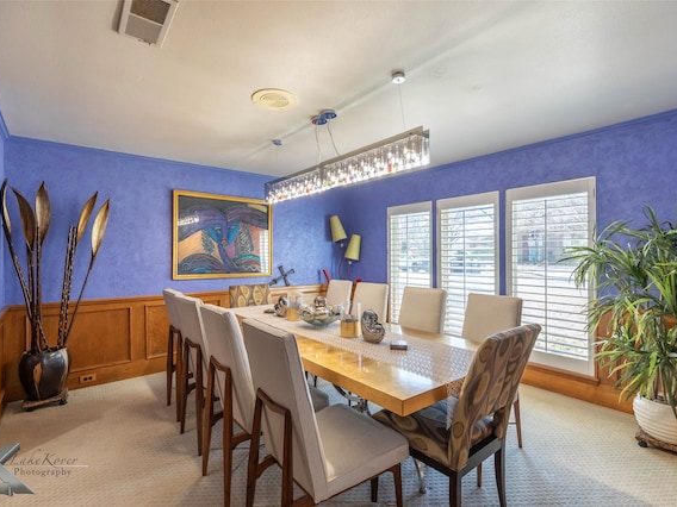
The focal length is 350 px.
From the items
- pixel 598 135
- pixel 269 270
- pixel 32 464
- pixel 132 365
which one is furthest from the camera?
pixel 269 270

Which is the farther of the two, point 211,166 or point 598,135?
point 211,166

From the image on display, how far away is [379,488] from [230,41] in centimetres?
253

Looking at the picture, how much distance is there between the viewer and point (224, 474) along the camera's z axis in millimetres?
1810

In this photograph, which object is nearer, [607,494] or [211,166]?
[607,494]

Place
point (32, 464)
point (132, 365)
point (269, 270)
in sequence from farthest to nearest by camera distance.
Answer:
point (269, 270) → point (132, 365) → point (32, 464)

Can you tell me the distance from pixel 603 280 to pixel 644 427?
1.13m

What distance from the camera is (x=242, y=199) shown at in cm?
447

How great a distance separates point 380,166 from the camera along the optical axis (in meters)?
2.22

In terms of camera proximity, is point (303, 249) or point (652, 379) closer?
point (652, 379)

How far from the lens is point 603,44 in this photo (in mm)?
1779

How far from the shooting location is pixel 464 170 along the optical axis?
156 inches

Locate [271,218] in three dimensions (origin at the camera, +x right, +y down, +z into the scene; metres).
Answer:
(-0.89, -0.47, 4.73)

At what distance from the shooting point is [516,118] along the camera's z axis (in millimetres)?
2759

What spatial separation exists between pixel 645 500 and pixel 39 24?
12.7 feet

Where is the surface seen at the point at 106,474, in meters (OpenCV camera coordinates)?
(-1.38, 1.32, 2.14)

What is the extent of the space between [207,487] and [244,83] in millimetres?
2387

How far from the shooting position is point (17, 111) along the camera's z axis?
8.63 feet

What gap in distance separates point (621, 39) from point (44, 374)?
448 cm

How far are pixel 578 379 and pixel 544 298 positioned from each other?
746 millimetres

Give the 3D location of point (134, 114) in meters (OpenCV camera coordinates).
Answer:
(-1.54, -1.05, 2.69)

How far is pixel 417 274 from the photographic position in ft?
14.6

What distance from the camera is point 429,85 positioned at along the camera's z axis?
2209mm
